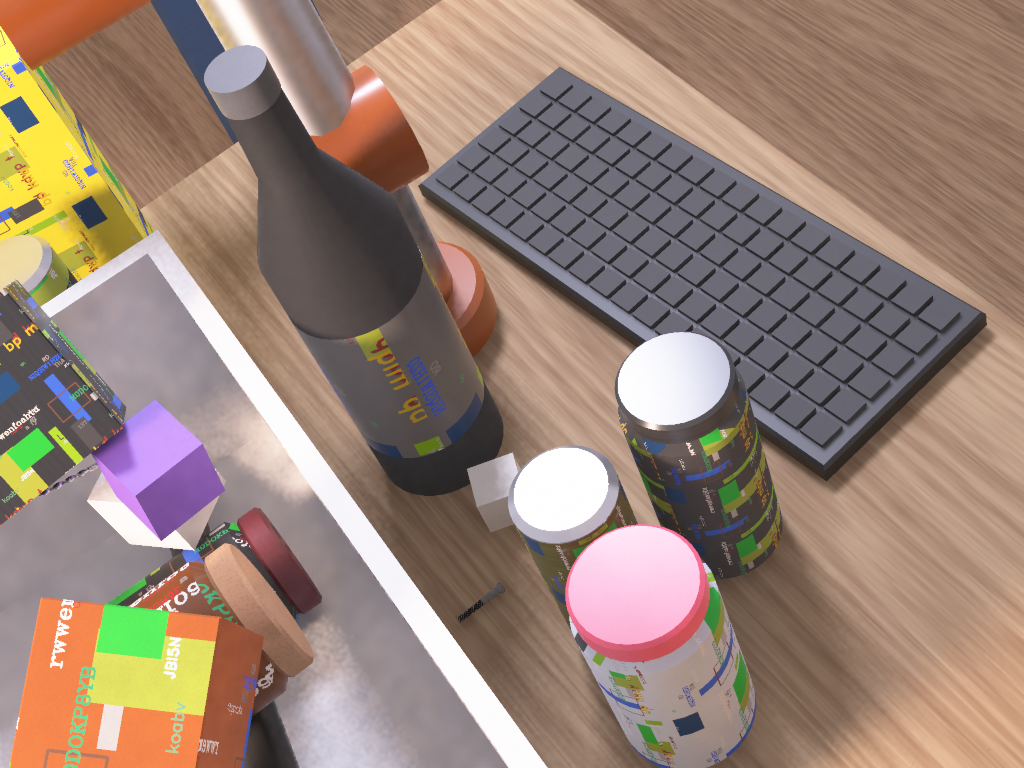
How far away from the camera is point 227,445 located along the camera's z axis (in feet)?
3.235

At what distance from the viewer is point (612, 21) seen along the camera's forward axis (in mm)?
2443

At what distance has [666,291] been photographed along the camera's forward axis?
37.54 inches

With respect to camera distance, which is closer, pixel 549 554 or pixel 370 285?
pixel 549 554

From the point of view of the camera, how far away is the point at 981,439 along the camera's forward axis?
857 mm

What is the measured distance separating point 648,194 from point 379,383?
24.8cm

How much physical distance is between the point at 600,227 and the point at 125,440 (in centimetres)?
33.6

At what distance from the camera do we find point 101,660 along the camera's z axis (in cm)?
64.5

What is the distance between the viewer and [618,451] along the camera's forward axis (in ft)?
3.009

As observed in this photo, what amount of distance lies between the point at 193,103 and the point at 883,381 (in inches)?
75.75

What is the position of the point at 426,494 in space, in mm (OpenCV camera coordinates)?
(-49, 64, 935)

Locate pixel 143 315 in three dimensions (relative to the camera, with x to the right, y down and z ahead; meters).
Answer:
(-0.202, -0.038, 0.891)

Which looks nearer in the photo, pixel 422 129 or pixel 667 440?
pixel 667 440

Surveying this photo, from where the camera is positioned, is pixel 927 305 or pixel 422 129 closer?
pixel 927 305

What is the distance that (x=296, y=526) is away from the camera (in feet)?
3.101

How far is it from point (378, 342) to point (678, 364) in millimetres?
159

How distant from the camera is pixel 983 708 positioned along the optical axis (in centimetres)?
77.2
